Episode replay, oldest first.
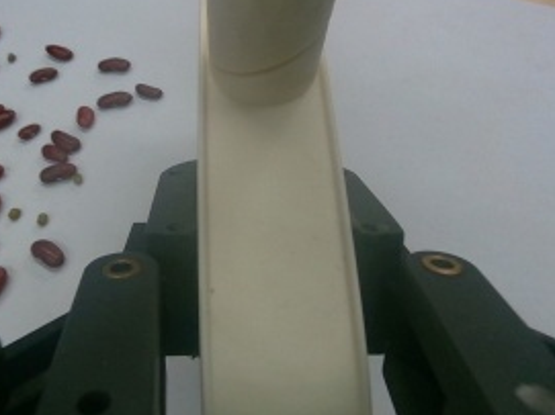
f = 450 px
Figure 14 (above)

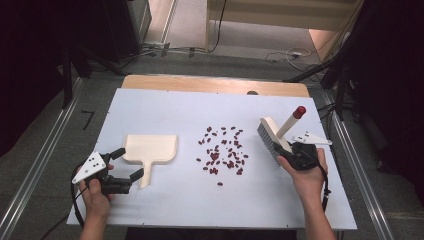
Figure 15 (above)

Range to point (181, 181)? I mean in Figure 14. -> 10.0 cm from the camera.
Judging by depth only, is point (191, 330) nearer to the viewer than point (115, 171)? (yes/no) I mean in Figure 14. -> Yes
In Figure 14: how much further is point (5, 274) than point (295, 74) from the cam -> 7.8 cm, approximately.
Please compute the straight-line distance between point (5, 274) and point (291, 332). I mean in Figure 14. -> They're about 14.6 cm apart.
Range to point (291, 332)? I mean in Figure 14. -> I'd say 7.2 cm.
